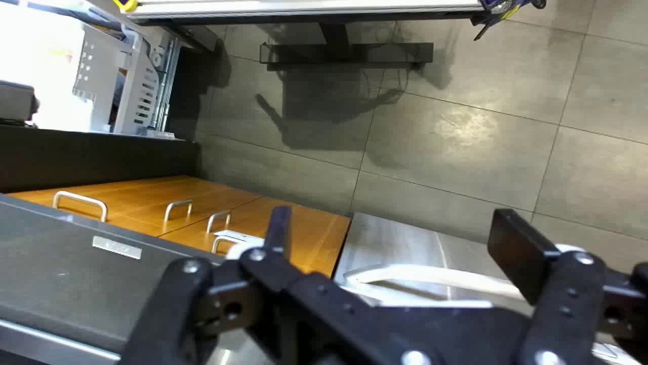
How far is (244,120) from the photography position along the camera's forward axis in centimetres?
128.1

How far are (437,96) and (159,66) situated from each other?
0.911 metres

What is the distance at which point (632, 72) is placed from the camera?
115.2 centimetres

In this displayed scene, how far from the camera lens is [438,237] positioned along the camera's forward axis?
108.9 centimetres

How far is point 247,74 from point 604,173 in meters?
1.207

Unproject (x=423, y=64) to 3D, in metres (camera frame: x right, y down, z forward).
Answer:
(0.323, -0.386, 1.207)

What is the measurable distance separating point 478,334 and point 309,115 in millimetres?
1204

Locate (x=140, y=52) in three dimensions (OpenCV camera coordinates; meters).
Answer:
(-0.525, -0.375, 1.067)

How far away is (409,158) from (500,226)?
3.650 ft

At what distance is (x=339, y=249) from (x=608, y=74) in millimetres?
1045

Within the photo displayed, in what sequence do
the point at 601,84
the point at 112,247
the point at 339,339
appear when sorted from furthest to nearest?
the point at 601,84
the point at 112,247
the point at 339,339

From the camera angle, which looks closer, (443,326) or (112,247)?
(443,326)

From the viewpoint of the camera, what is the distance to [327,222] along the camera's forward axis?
1.033 m

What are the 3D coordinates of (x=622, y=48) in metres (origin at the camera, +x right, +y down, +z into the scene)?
(0.924, -0.418, 1.150)

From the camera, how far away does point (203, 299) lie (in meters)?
0.099

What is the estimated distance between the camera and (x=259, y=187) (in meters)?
1.294

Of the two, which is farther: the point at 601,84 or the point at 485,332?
the point at 601,84

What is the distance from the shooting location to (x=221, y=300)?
0.109 metres

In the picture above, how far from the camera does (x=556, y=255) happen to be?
0.405ft

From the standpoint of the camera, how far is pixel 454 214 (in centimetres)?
124.0

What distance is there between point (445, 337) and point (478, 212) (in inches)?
49.10

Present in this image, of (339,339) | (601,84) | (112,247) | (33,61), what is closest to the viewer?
(339,339)
